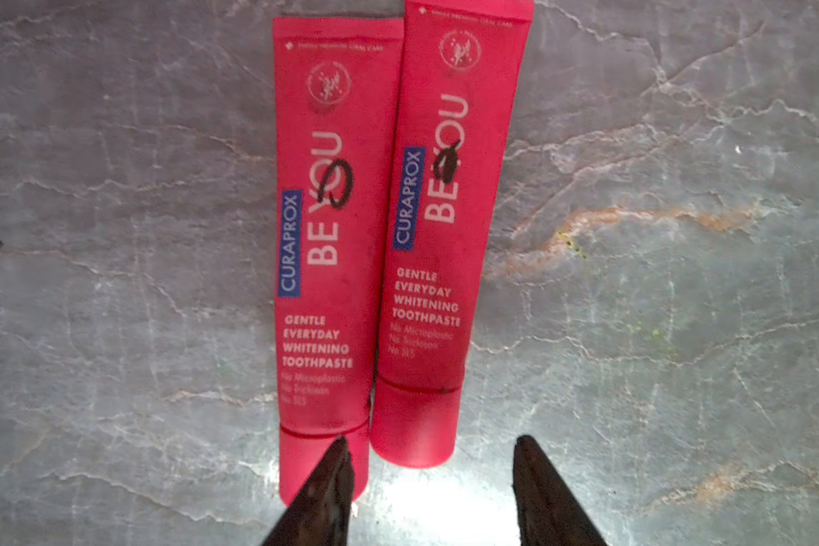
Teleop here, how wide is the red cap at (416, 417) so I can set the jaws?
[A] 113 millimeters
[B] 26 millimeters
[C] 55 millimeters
B
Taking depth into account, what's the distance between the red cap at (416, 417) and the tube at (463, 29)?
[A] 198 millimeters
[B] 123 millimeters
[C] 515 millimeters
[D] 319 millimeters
B
